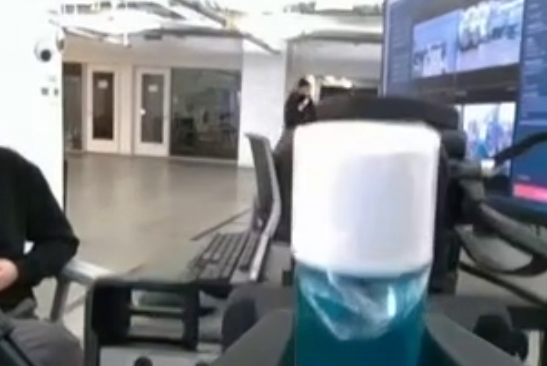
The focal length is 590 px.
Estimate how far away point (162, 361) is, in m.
0.189
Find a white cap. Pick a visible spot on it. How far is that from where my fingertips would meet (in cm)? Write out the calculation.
Where the fingertips would meet: pixel (355, 333), depth ≈ 10.9 cm
White cap: pixel (364, 161), depth ≈ 8.2 cm
Forward = object depth − fingertip depth = 8.2 − 10.9 = -2.7 cm
Right of the fingertips ≈ -0.1 cm
Down from the fingertips ≈ -2.8 cm
Total distance = √(forward² + right² + down²) = √((-2.7)² + (-0.1)² + (-2.8)²) = 3.9 cm
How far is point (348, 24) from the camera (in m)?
4.926
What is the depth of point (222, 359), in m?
0.082
